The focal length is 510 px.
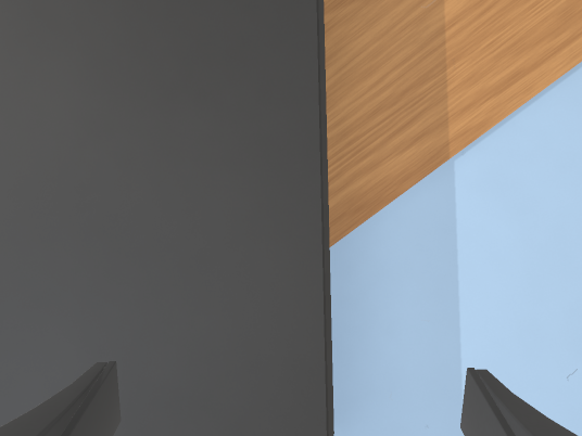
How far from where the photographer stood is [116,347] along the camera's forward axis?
8.67 inches

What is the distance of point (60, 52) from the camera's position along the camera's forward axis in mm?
226

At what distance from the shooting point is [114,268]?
0.725 feet

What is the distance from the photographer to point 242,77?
0.706 feet

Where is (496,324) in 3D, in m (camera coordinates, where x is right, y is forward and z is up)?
(0.098, 0.243, -0.051)

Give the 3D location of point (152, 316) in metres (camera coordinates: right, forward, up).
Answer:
(-0.059, 0.218, -0.042)

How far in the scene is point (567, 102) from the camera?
24.0 cm

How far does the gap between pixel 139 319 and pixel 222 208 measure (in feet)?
0.196

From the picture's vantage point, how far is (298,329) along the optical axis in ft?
0.690

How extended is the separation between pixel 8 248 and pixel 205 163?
98 millimetres

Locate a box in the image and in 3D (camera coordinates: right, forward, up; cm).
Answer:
(144, 187), at (-6.3, 22.0, 1.3)

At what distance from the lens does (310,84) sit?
21.1 cm

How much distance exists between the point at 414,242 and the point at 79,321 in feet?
0.520

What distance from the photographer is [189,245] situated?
0.217 meters
